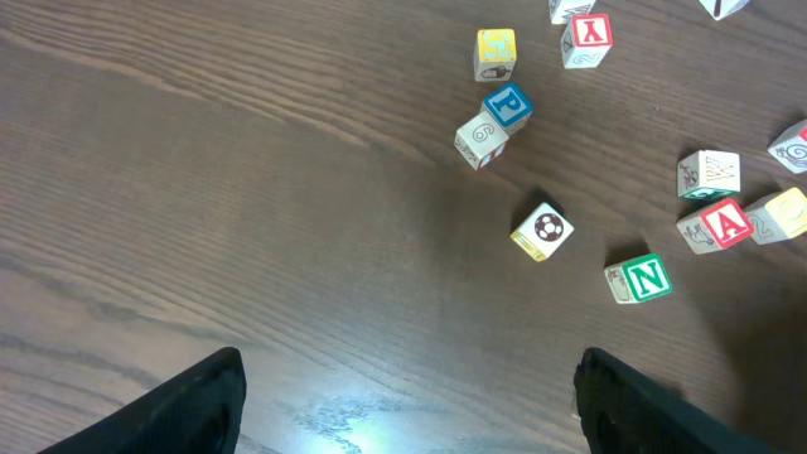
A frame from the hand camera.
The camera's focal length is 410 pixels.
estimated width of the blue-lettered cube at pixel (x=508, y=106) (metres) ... 0.036
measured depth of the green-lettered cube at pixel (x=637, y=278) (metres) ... 0.293
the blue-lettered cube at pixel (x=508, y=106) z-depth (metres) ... 0.323
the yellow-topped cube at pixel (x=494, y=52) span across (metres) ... 0.034
